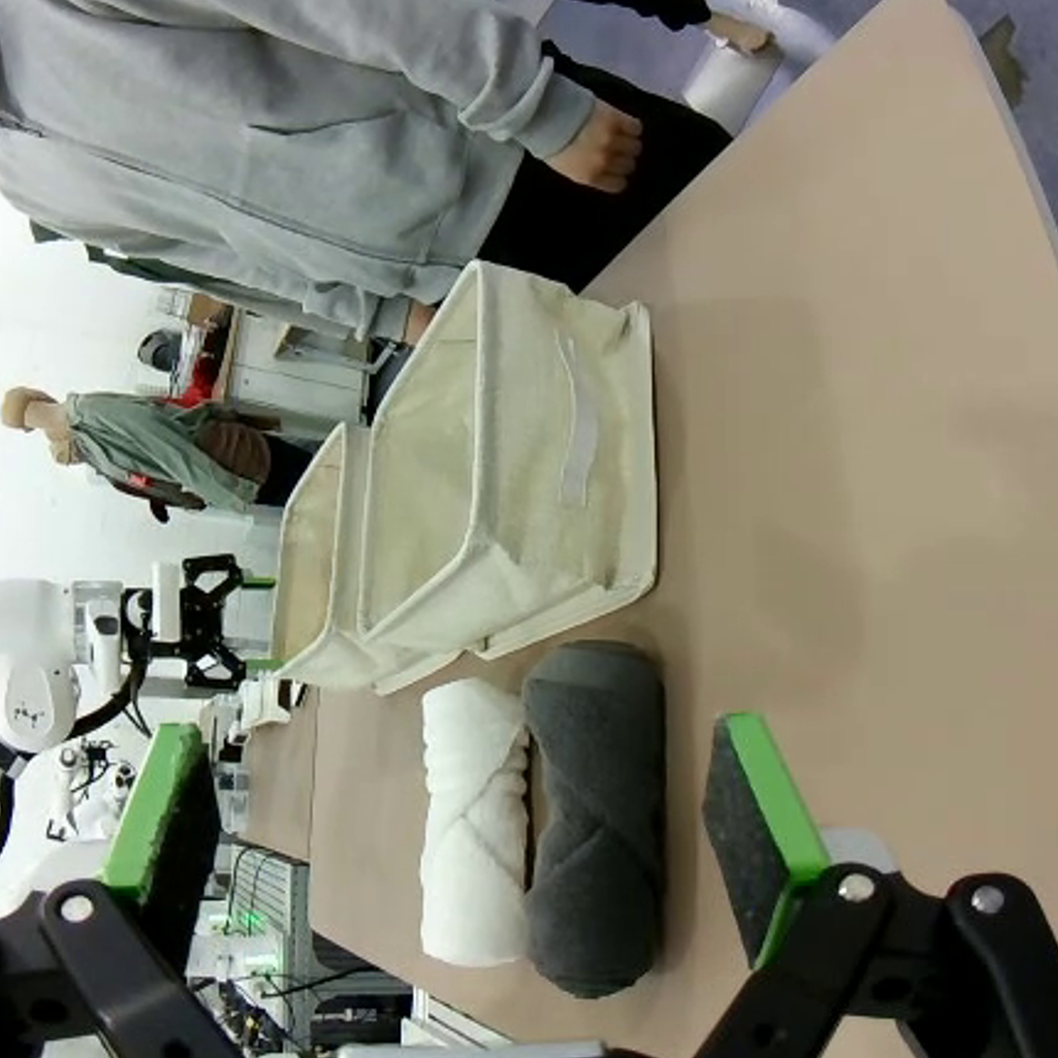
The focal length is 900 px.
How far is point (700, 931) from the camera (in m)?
0.454
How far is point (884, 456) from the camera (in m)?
0.401
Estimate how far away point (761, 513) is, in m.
0.482
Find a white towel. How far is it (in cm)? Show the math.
Pixel: (478, 739)
Opposite edges: (429, 822), (528, 823)
Size in the image = √((528 − 429)² + (823 − 822)²) = 99 px
Physical size ≈ 7.3 cm
Distance from the camera = focal length × physical size / size in the image = 900 × 7.3 / 99 = 66.4 cm
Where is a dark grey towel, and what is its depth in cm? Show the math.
Pixel: (591, 700)
Opposite edges: (549, 820), (663, 820)
Size in the image = 663 − 549 = 114 px
Physical size ≈ 6.7 cm
Distance from the camera = focal length × physical size / size in the image = 900 × 6.7 / 114 = 52.9 cm
